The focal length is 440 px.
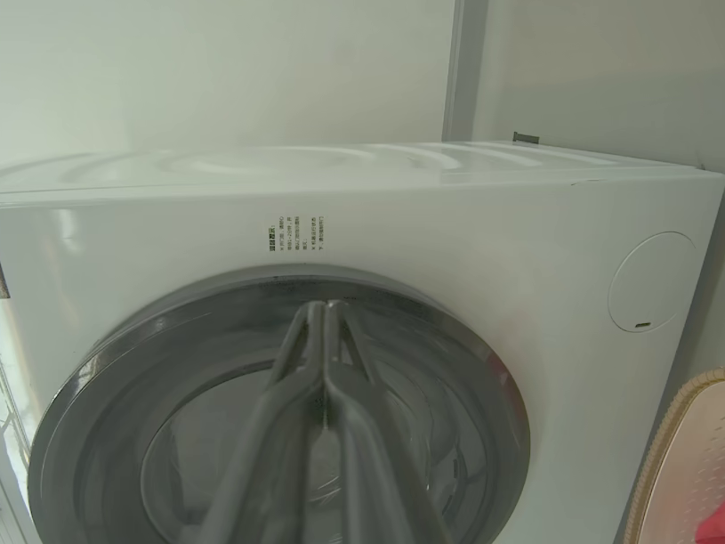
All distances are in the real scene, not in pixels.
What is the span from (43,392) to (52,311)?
0.085 m

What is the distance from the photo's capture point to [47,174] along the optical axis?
0.459m

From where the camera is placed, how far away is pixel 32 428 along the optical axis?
38.7cm

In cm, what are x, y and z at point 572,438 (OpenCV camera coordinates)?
(24.9, 19.8, 51.4)

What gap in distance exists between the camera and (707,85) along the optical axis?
50.7cm

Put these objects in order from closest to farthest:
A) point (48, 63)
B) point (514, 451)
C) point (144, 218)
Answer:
point (144, 218) < point (514, 451) < point (48, 63)

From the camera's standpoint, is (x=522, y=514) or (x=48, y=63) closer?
(x=522, y=514)

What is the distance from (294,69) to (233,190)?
673 millimetres

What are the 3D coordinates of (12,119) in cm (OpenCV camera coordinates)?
(-70.4, -30.7, 85.4)

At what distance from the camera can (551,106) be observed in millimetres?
802

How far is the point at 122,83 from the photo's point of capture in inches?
34.54

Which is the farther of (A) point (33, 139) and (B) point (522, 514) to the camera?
(A) point (33, 139)

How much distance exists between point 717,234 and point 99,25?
41.45 inches

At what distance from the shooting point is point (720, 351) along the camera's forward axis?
1.597ft

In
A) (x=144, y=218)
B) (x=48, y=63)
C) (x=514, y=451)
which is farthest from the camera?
(x=48, y=63)

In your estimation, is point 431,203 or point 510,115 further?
point 510,115

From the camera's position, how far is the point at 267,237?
37.6cm

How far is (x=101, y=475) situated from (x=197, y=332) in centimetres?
18.4

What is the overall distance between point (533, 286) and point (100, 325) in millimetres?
407

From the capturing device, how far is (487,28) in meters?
1.015

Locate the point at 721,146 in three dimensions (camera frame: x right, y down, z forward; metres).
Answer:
(0.391, -0.136, 0.491)

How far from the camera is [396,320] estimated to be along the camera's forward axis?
377 mm

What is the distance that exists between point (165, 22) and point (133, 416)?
0.797 m
